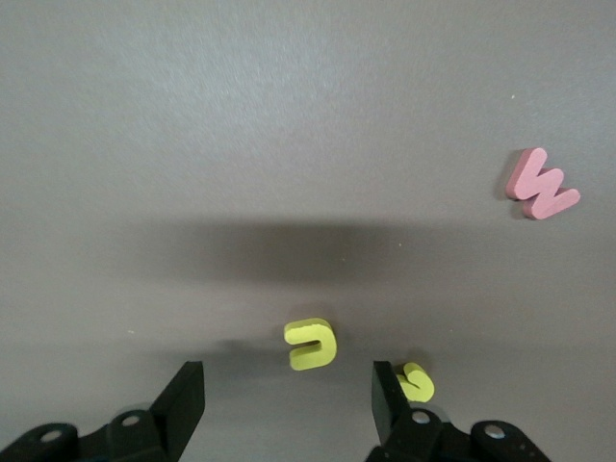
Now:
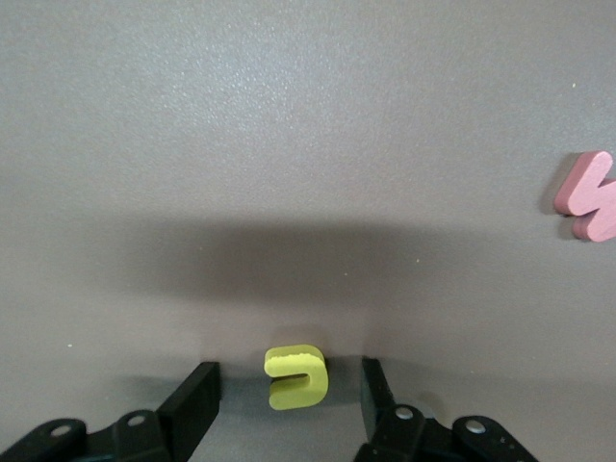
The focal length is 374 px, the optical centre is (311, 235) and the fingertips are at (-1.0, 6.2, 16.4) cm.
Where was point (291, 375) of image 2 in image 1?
[306, 342]
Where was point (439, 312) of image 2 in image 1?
[422, 285]
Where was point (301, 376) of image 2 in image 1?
[315, 342]
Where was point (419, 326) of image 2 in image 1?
[406, 298]
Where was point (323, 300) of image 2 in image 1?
[327, 282]
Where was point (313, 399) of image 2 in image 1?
[325, 360]
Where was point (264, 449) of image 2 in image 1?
[288, 404]
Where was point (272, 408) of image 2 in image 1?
[293, 369]
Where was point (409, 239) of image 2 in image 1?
[392, 228]
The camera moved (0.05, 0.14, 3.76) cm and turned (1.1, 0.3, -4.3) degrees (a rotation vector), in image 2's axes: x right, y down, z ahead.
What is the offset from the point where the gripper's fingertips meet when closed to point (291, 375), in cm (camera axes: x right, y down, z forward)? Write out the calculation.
Match in image 1: (306, 342)
Lens distortion: small
With the camera's turn undone = (306, 342) rotated by (-1.1, -0.3, 4.3) degrees = (296, 349)
Parallax in y = 349 - 375 = -26 px
Pixels from centre = 349 - 235 = 114 px
Depth = (focal length * move down - pixels from centre * move ahead) / parallax = (374 * 0.14 - 114 * 3.76) / (-26) = (52.36 - 428.64) / (-26) = -376.28 / (-26) = 14.5 cm
Right of the camera = (x - centre x) * depth / focal length = (291 - 311) * 14.5 / 374 = -0.8 cm
Down from the camera = (y - centre y) * depth / focal length = (375 - 235) * 14.5 / 374 = 5.4 cm
From the fingertips = (right, down, depth) - fingertips = (-0.8, 5.4, 14.5) - (-1.0, 6.2, 16.4) = (0.2, -0.8, -1.9) cm
Is that point where the fingertips would close? yes
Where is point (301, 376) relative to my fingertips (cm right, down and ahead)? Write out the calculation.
Match in image 1: (315, 342)
Lens distortion: small
With the camera's turn undone = (315, 342) rotated by (-1.1, -0.3, 4.3) degrees = (305, 350)
Parallax in y = 350 - 376 = -26 px
Pixels from centre = 350 - 235 = 115 px
Depth = (focal length * move down - pixels from centre * move ahead) / parallax = (374 * 0.14 - 115 * 3.76) / (-26) = (52.36 - 432.4) / (-26) = -380.04 / (-26) = 14.6 cm
Right of the camera = (x - centre x) * depth / focal length = (301 - 311) * 14.6 / 374 = -0.4 cm
Down from the camera = (y - centre y) * depth / focal length = (376 - 235) * 14.6 / 374 = 5.5 cm
From the fingertips = (right, down, depth) - fingertips = (-0.4, 5.5, 14.6) - (-1.0, 6.2, 16.4) = (0.6, -0.7, -1.8) cm
Is that point where the fingertips would close? yes
